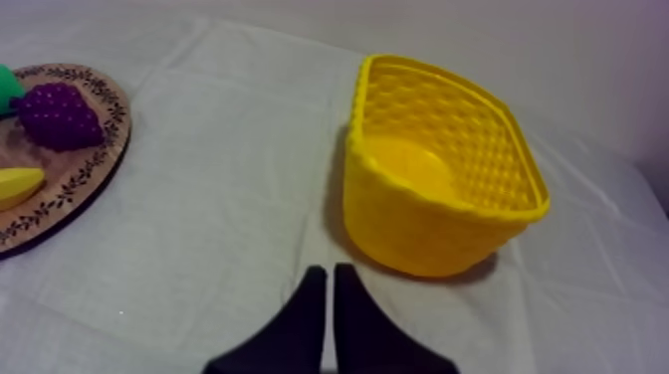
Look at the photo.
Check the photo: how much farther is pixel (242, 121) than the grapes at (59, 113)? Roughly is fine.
12 centimeters
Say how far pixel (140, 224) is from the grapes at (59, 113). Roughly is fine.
14 centimeters
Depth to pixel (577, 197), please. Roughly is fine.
52 centimeters
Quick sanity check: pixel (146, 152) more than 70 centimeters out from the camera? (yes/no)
no
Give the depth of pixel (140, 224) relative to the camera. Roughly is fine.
29 centimeters
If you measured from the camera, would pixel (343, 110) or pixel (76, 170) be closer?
pixel (76, 170)
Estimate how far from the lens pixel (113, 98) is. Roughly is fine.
37 centimeters
